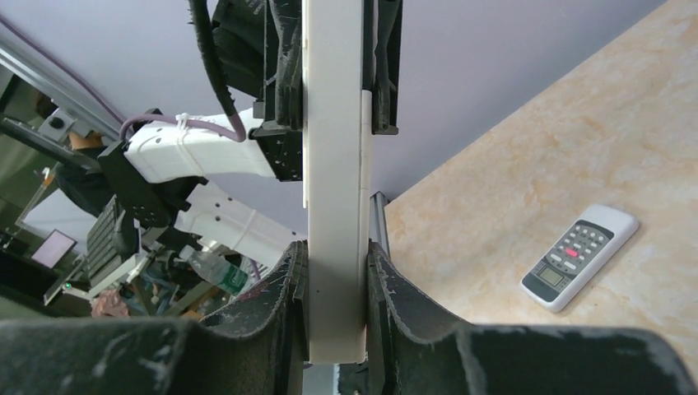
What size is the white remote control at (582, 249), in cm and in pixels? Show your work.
Real size: about 13.2 cm
Endpoints: (535, 300), (619, 211)
Apparent size = sqrt((619 - 535)^2 + (300 - 211)^2) = 122 px
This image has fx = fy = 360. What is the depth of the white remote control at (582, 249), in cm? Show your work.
Distance from the camera = focal length * real size / apparent size = 360 * 13.2 / 122 = 39.0 cm
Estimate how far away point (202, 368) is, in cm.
3.8
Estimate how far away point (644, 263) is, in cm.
35.0
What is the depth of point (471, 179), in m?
0.62
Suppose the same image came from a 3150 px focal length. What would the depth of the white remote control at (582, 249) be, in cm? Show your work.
Distance from the camera = focal length * real size / apparent size = 3150 * 13.2 / 122 = 340.8 cm
